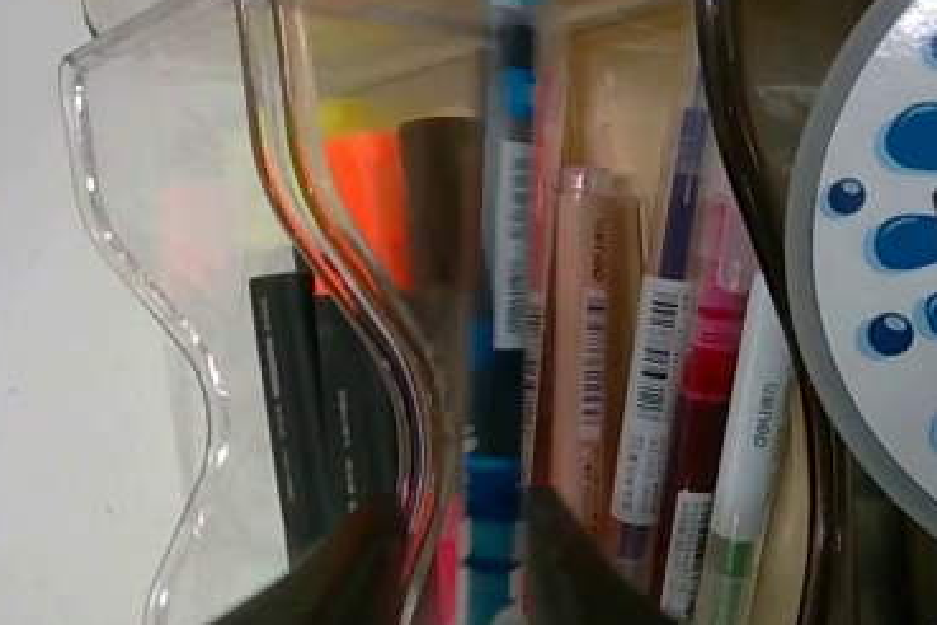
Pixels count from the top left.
Query: If the red pen located at column 724, row 250 were moved farther out on its current side of the gripper, which way would it go in the image, right or left?
Result: right
Query: If the robot kept only the left half of the image, would the red pen located at column 724, row 250 still be visible?
Result: no
